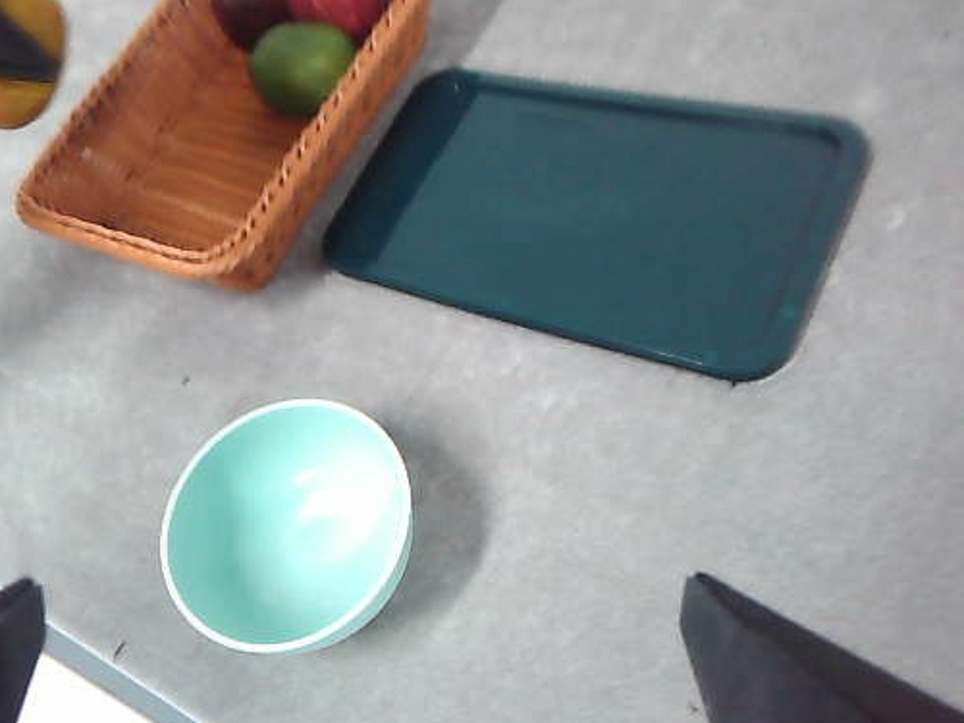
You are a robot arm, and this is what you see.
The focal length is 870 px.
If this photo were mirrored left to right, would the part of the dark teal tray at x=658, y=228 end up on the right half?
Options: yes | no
no

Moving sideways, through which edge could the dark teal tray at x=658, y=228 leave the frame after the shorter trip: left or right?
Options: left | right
right

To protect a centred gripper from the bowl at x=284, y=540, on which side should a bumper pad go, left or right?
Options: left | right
left

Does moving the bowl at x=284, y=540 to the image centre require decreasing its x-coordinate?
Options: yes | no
no

